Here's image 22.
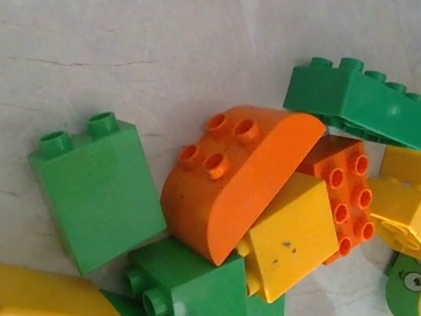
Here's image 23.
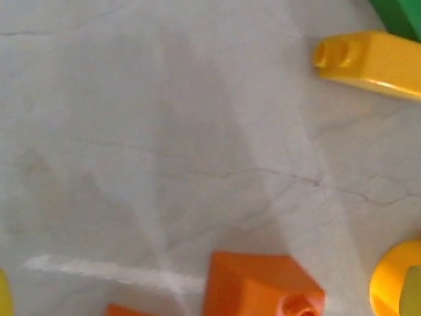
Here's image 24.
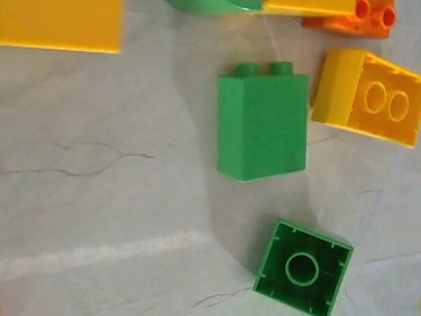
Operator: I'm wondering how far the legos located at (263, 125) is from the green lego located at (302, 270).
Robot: about 6.4 centimeters
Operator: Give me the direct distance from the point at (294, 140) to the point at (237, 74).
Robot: about 3.4 centimeters
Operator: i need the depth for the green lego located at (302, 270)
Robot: about 19.0 centimeters
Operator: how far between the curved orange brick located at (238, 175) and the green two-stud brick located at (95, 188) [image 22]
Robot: about 4.5 centimeters
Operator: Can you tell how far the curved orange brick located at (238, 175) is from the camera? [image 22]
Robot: about 14.8 centimeters
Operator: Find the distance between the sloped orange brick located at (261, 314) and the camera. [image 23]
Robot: about 15.0 centimeters
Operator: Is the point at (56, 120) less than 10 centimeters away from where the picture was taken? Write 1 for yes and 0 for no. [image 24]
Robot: 0
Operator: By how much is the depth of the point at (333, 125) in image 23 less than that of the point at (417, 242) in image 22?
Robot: 5.7 centimeters
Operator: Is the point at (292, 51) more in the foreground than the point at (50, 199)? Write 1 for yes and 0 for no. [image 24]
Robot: 0
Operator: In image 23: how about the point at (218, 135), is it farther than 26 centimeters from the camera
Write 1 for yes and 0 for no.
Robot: 0
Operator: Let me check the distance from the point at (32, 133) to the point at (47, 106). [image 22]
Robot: about 0.9 centimeters
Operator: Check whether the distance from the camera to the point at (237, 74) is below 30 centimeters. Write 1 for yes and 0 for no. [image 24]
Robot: 1
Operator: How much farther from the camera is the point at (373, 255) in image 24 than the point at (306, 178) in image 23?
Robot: 7.0 centimeters
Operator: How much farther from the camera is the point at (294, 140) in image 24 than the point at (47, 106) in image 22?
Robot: 3.7 centimeters
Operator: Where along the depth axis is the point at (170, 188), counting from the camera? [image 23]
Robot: about 16.1 centimeters
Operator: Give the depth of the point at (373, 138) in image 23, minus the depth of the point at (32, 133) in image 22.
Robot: 3.6 centimeters
